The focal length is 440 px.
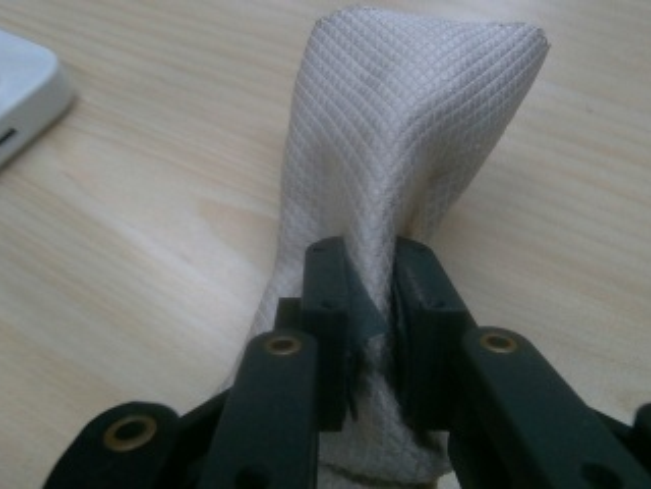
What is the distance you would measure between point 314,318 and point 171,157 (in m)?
0.123

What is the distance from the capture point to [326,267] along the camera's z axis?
0.085 m

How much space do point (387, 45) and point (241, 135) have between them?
93 millimetres

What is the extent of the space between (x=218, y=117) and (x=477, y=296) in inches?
4.82

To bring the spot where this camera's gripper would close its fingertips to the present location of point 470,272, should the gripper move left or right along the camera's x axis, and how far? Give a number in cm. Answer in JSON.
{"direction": "right", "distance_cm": 4.0}

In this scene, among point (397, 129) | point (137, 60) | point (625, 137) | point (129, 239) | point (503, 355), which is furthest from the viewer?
point (137, 60)

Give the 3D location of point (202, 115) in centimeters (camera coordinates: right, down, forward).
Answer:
(-5.1, -5.3, 18.2)

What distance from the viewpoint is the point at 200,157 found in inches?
6.72

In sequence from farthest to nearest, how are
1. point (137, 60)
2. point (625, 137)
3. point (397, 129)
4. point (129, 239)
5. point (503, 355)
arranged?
point (137, 60) > point (625, 137) > point (129, 239) > point (397, 129) > point (503, 355)

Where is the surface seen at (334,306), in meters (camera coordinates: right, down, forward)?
(0.001, 0.010, 0.073)

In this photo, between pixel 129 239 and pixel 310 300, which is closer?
pixel 310 300

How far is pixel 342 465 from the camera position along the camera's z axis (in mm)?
85

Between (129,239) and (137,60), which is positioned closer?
(129,239)

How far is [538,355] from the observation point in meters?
0.066

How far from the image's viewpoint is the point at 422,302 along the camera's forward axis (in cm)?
7.5

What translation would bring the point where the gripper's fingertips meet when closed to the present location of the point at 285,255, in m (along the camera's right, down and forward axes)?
(-0.019, -0.004, 0.001)

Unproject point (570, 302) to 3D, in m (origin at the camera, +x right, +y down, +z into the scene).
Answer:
(0.079, 0.019, 0.142)

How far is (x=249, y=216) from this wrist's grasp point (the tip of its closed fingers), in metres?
0.060

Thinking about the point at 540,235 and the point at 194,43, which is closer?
the point at 540,235

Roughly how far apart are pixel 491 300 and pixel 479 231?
26 mm

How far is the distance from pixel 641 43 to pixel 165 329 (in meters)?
0.246

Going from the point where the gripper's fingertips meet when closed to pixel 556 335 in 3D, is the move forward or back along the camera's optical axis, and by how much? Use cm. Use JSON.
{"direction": "forward", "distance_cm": 2.4}

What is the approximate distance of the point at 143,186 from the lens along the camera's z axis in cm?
16.4

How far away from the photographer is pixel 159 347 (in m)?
0.133

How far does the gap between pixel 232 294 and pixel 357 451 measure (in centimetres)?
7.3

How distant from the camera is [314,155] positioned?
4.24 inches

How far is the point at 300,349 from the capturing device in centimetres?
6.7
